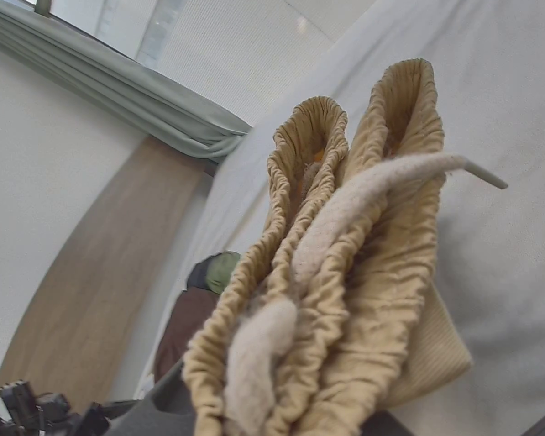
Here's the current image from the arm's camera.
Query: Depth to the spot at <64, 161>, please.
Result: About 890 mm
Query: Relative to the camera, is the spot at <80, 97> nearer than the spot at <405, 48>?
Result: No
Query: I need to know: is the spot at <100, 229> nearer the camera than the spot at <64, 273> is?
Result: No
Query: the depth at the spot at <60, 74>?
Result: About 901 mm
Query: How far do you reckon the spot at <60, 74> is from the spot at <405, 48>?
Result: About 1655 mm
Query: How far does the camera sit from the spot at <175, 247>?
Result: About 1067 mm
